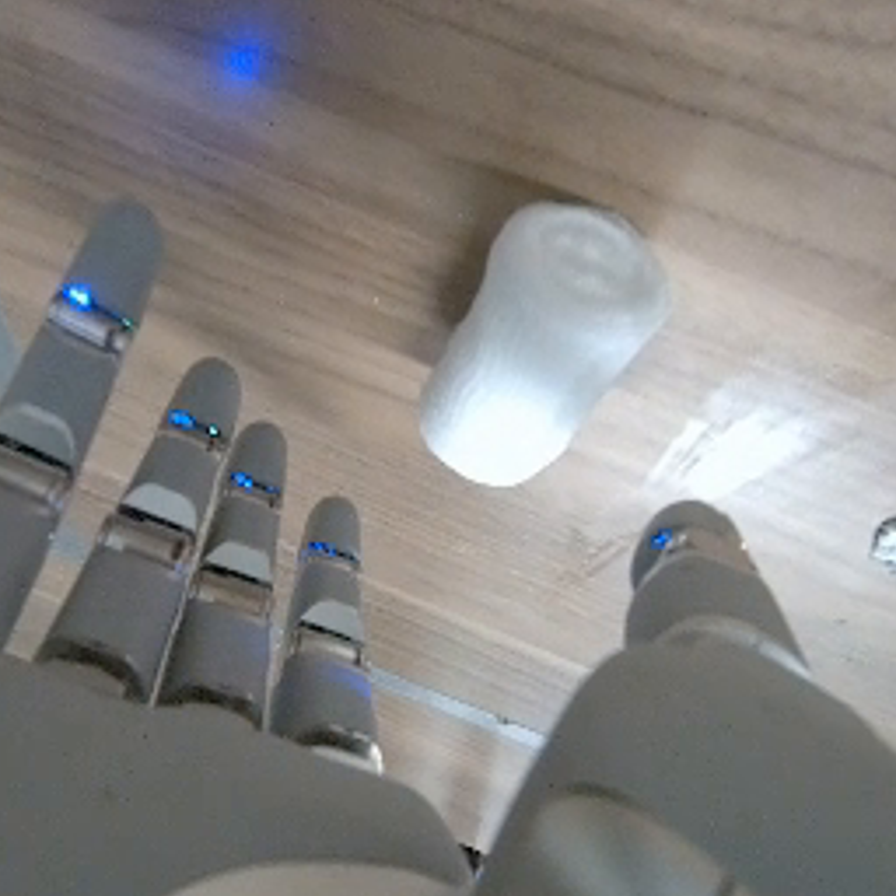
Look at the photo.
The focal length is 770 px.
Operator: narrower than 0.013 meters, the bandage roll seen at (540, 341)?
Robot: No
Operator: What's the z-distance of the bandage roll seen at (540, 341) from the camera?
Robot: 0.138 meters
